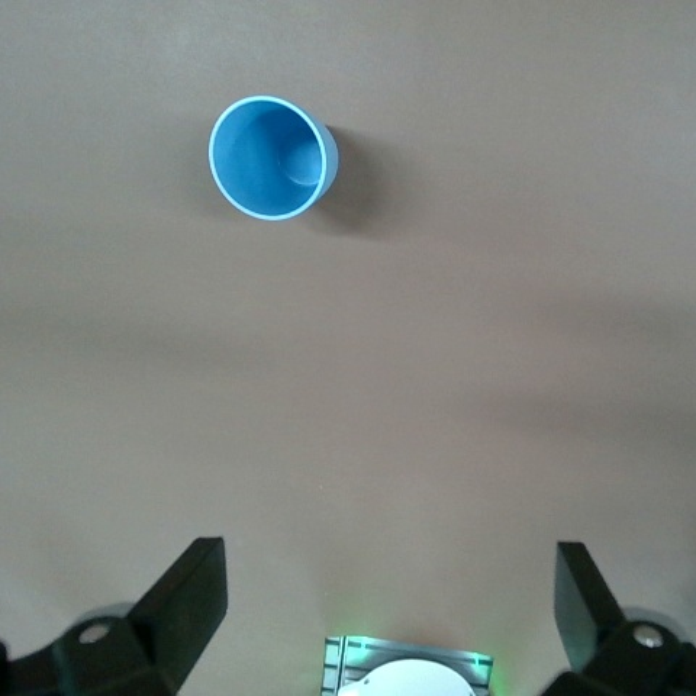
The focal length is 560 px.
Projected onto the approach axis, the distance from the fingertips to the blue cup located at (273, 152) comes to 0.317 m.
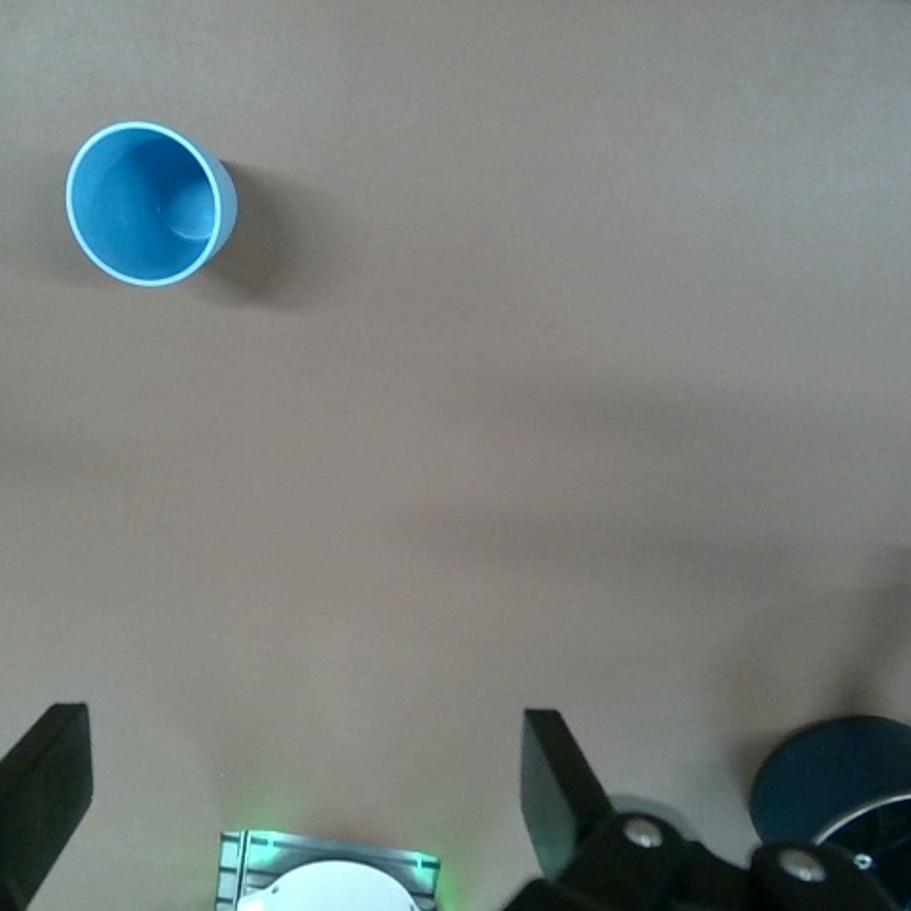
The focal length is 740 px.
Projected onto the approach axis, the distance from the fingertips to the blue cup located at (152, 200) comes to 0.316 m.
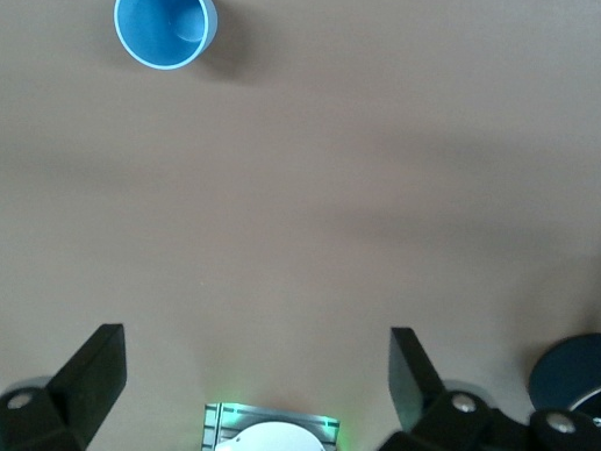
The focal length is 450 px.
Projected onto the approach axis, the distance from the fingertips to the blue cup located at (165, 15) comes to 0.319 m.
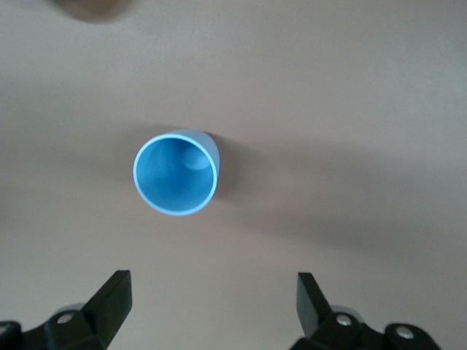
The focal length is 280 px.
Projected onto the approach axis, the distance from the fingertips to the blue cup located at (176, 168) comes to 0.191 m.
